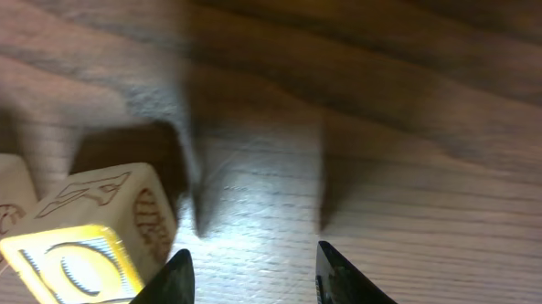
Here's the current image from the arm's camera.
Where's the block seen at (86, 251) relative to the claw, left or right? Reply in plain English.
I'm going with left.

Tell me the distance from the viewpoint to the block seen at (86, 251). Roughly is fine. Reply in plain English.
0.07 meters from the camera.

you need to point at the block seen at (86, 251) - up or down in your camera picture? Reply in plain English.
The answer is up.

